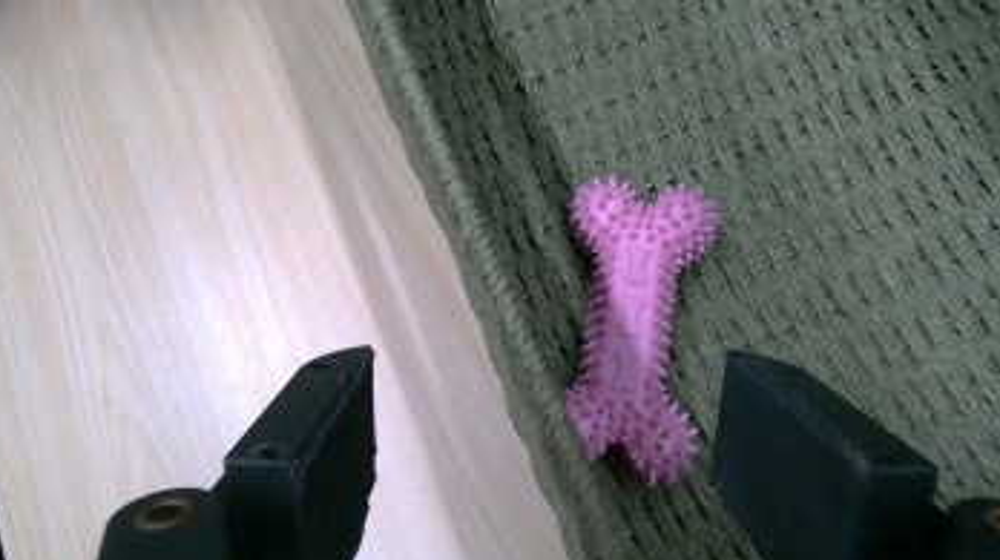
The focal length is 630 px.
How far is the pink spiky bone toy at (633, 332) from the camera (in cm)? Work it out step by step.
Actual span ≈ 9.7 cm
Opposite edges: (623, 449), (646, 201)
Span in the image = √((646 - 623)² + (449 - 201)²) = 249 px
Distance = focal length · actual span / span in the image = 630 · 9.7 / 249 = 24.5 cm
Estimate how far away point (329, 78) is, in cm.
30.6
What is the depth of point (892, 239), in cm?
26.0
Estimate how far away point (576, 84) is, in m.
0.29
